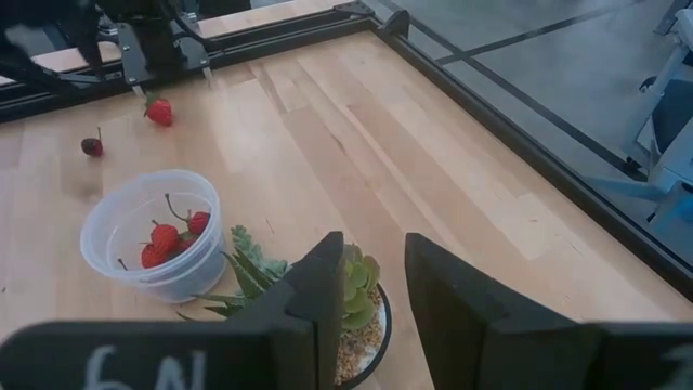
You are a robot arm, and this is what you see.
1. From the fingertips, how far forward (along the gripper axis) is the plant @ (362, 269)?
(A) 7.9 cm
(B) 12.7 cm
B
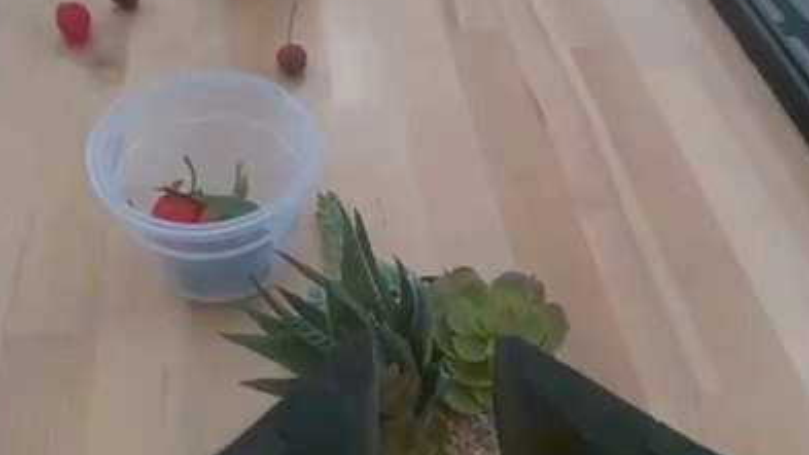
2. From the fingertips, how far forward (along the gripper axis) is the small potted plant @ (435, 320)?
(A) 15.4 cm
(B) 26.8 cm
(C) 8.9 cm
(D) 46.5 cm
A
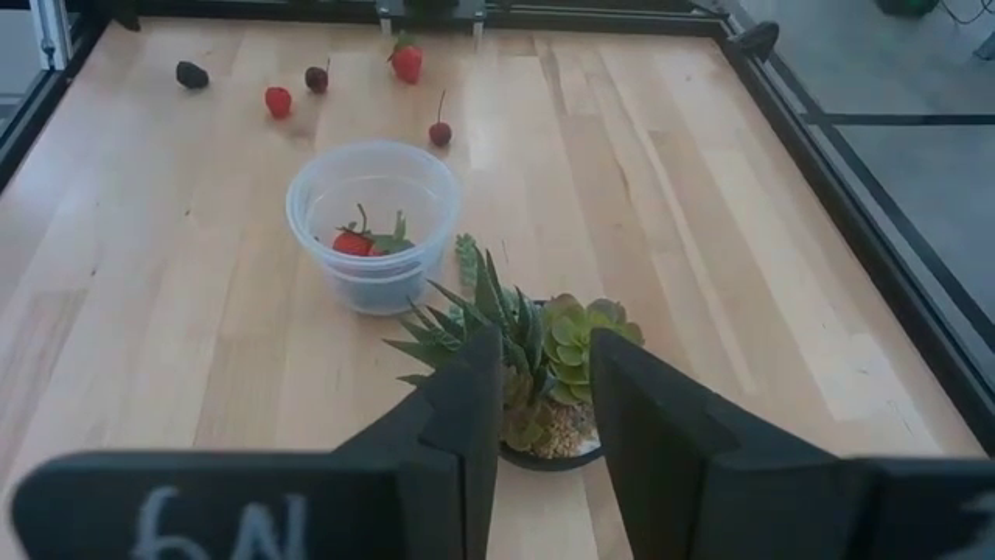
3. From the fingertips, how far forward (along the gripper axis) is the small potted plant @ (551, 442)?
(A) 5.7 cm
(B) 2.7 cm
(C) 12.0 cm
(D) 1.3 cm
C
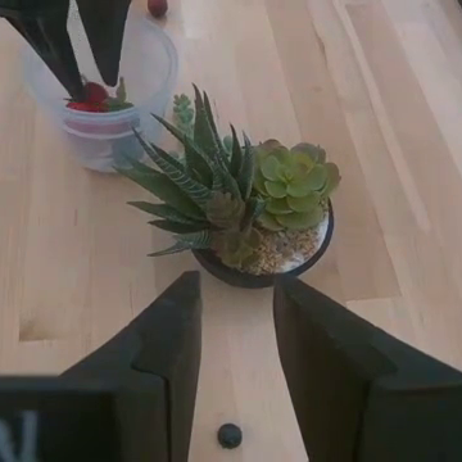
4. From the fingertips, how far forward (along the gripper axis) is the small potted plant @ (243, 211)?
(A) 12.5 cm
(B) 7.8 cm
A
